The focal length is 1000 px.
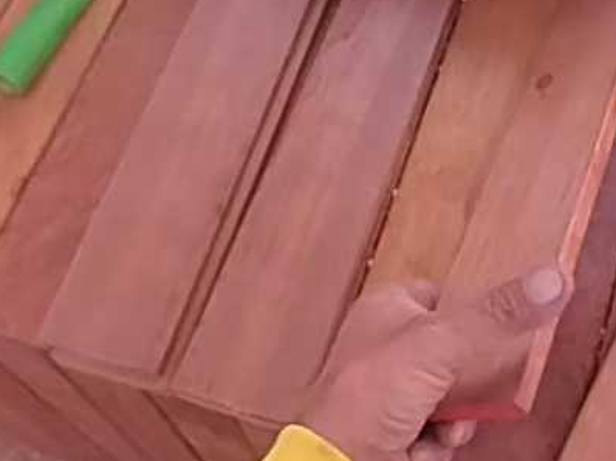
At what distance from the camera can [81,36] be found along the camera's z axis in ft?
2.053

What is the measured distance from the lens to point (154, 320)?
0.527 meters

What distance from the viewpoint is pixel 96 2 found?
632 mm

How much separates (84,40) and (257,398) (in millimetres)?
259

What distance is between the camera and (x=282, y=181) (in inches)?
21.69

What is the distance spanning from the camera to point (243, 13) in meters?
0.600

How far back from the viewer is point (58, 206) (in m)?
0.581

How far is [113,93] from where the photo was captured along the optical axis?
61.2 centimetres

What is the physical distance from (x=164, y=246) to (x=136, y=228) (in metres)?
0.018

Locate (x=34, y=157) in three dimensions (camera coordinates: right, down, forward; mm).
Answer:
(-157, -43, 597)

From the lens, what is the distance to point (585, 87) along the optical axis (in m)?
0.502

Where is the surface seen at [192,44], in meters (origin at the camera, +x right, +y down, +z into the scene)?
(-0.067, -0.110, 0.591)

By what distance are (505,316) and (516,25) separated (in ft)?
0.941

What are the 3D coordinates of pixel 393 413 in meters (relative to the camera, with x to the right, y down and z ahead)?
(0.033, 0.070, 0.384)

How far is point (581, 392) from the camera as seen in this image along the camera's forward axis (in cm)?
51.8
